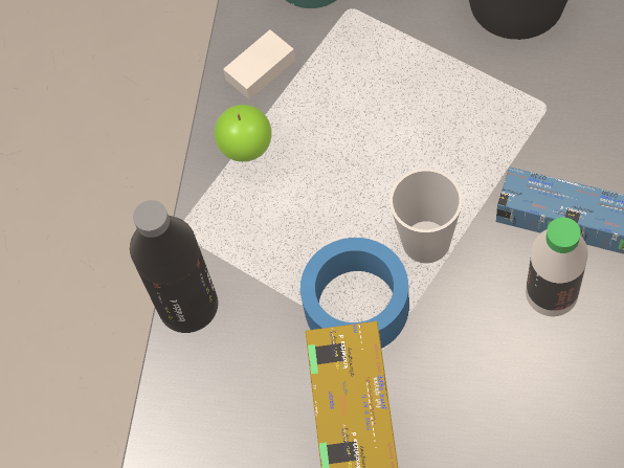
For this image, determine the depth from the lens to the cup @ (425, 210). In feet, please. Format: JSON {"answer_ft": 4.3}
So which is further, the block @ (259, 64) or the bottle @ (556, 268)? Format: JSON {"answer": "block"}
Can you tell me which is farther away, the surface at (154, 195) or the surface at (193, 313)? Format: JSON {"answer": "surface at (154, 195)"}
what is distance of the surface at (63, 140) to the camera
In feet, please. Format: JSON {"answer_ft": 7.1}
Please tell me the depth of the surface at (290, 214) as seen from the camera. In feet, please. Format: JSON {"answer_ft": 4.4}
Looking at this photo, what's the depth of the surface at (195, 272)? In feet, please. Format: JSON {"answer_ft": 4.0}
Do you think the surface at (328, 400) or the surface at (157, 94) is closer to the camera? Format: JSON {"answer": "surface at (328, 400)"}
